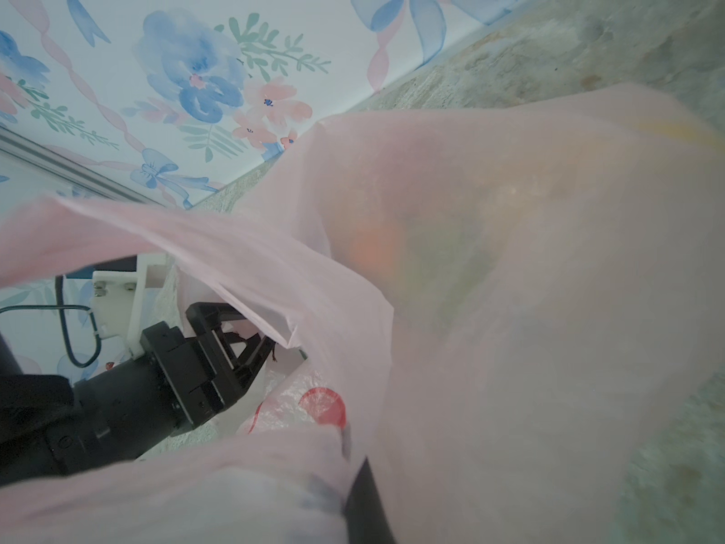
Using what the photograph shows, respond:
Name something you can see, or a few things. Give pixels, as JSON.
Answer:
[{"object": "plastic bag", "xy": [541, 282]}]

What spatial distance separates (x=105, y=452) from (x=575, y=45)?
42.3 centimetres

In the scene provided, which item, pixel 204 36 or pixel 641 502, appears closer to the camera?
pixel 641 502

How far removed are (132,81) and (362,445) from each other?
22.01 inches

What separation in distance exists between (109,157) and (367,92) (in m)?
0.51

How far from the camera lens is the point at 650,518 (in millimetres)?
160

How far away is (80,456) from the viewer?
0.499 ft

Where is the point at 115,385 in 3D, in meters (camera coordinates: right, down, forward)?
(-0.149, 0.064, 0.172)

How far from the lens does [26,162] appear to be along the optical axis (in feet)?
1.74

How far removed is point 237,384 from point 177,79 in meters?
0.43

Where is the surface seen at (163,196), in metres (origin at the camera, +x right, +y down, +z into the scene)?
(-0.452, -0.161, 0.661)

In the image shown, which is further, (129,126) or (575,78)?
(129,126)

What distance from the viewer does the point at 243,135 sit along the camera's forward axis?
1.625ft

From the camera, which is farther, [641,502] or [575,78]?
[575,78]

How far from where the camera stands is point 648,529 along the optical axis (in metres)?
0.16

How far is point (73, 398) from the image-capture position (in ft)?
0.52

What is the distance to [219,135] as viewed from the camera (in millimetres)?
498

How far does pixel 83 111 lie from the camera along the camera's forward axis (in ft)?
1.52
